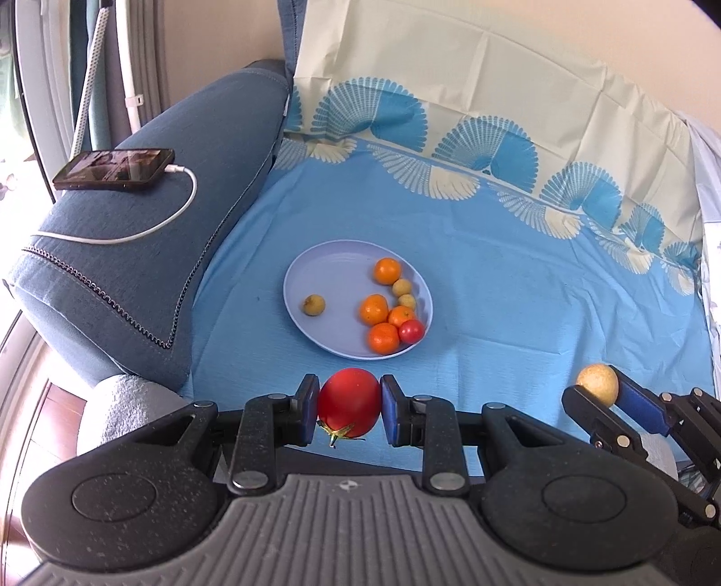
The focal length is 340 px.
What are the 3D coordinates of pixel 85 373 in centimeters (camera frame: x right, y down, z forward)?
(-30.0, 8.2, 28.4)

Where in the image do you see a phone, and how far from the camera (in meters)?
[115,168], 0.291 meters

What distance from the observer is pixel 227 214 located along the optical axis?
467mm

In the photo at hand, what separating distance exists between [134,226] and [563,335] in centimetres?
61.1

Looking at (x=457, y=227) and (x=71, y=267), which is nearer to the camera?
(x=71, y=267)

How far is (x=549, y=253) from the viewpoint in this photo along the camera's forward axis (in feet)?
1.966

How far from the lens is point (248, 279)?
44.3 cm

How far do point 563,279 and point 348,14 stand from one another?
702mm

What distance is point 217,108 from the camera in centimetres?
45.5

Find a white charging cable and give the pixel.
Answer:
(182, 209)

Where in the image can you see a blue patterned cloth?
[518,293]

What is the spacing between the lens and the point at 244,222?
0.484 metres

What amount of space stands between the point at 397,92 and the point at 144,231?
0.594 meters

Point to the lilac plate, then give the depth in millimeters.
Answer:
(334, 271), 466 millimeters

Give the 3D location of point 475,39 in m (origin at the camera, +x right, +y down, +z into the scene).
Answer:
(0.264, -0.558, 0.514)

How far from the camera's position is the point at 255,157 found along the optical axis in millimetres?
527

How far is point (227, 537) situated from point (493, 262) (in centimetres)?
58.8

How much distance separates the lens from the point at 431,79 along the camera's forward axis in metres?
0.588

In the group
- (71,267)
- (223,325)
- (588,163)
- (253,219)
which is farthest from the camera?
(588,163)

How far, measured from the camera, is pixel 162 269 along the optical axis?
1.025ft

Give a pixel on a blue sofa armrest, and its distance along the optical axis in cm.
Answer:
(149,235), 29.0 cm

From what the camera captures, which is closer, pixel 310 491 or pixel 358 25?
pixel 310 491

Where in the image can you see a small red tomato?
(411, 331)
